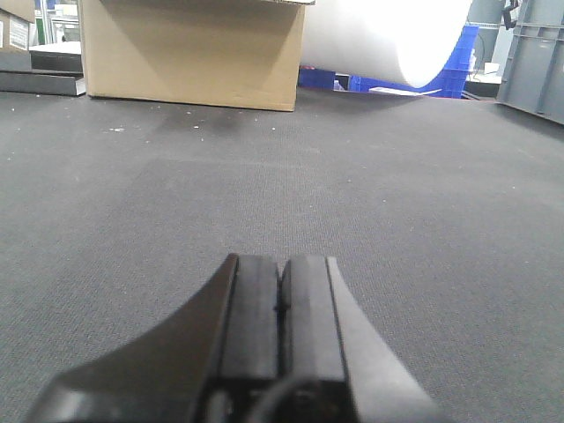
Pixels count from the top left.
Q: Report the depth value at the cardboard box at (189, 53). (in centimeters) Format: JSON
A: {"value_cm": 91.2}
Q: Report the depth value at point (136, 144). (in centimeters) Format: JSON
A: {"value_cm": 67.0}
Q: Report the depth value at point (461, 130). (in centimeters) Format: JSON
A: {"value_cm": 93.7}
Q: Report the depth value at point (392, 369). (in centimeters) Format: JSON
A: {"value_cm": 7.4}
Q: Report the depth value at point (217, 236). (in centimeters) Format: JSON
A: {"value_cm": 42.1}
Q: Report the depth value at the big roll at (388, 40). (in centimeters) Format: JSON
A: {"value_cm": 102.7}
